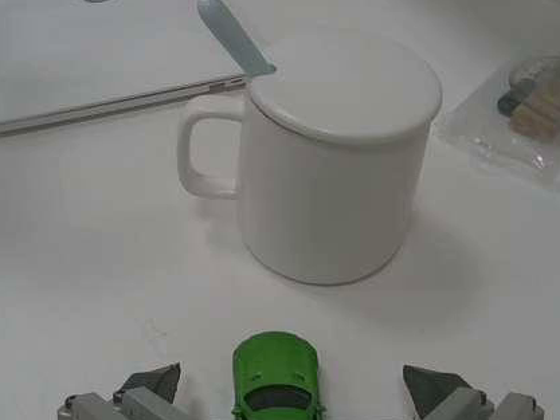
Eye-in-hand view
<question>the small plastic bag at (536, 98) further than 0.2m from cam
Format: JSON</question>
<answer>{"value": true}</answer>
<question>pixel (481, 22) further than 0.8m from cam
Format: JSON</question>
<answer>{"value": false}</answer>
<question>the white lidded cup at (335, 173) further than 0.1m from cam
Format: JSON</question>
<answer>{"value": true}</answer>
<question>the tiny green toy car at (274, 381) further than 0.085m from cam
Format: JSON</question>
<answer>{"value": true}</answer>
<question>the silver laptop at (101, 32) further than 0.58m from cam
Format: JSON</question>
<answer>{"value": false}</answer>
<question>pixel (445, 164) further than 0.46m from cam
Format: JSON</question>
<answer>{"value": false}</answer>
